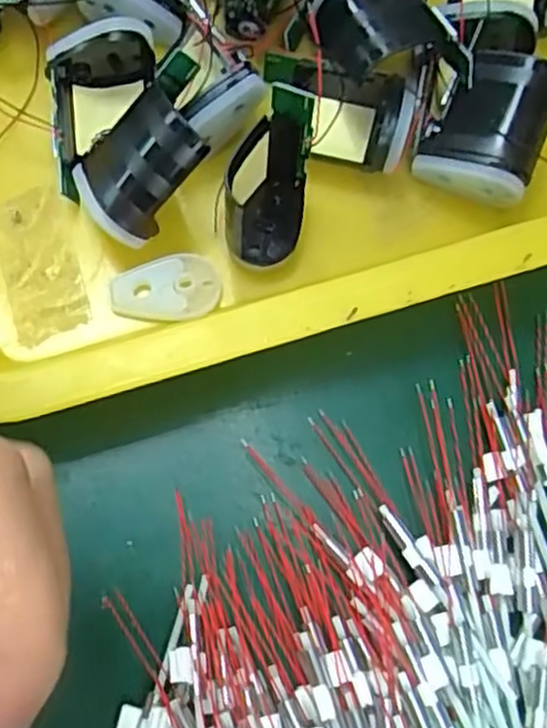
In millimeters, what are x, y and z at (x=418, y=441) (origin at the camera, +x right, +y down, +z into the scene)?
(45, 24, 232)

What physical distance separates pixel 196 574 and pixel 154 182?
0.117 meters

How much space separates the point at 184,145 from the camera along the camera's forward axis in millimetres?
219

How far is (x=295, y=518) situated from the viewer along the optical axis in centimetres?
22.3

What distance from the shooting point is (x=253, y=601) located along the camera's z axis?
0.217 meters

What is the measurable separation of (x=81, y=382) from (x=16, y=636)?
10.6cm

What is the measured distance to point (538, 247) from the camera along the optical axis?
21.9 cm

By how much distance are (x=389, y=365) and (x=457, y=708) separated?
10.1cm

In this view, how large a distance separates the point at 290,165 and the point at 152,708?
166 millimetres

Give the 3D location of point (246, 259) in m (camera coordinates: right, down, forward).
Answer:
(-0.009, -0.033, 0.239)

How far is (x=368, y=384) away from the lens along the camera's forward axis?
240 mm

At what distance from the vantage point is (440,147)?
0.243m

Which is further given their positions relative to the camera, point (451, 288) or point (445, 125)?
point (445, 125)

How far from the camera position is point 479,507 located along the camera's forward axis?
226 mm

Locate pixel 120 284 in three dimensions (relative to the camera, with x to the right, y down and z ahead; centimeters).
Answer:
(-4.9, -2.5, 23.9)

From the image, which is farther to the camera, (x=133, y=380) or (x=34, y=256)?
(x=34, y=256)

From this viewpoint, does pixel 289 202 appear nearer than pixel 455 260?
No

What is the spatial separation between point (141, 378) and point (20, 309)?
6.0 cm

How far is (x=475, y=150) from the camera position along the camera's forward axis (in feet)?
0.781

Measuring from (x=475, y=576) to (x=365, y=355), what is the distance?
0.074 metres

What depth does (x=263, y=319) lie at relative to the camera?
21.0cm
